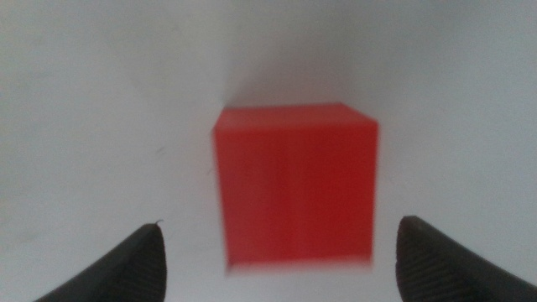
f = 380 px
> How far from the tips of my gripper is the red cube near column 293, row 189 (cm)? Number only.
2.5
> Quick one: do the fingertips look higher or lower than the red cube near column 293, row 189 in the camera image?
lower
